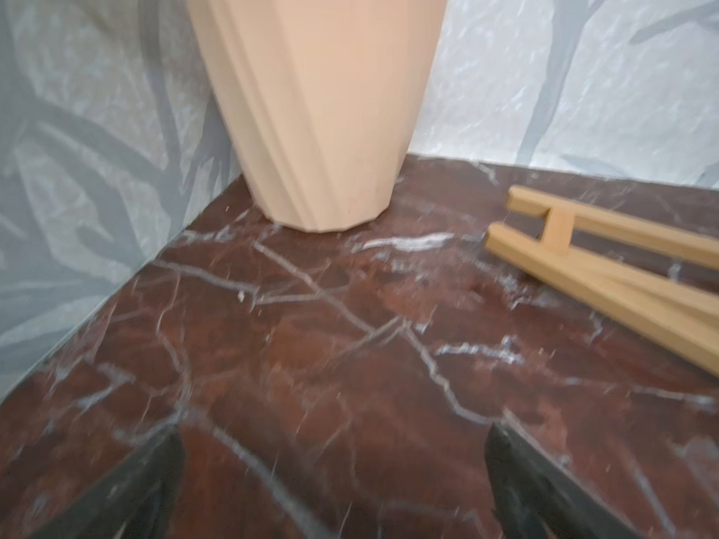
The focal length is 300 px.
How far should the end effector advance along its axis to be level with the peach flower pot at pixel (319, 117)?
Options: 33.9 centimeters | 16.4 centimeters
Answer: 16.4 centimeters
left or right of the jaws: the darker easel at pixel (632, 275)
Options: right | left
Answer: right
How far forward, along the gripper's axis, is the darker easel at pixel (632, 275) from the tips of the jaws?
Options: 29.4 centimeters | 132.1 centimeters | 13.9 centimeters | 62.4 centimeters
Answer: 13.9 centimeters
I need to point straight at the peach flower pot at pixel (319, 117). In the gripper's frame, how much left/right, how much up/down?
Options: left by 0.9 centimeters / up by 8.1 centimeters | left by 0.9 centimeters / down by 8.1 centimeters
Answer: left by 0.9 centimeters / up by 8.1 centimeters
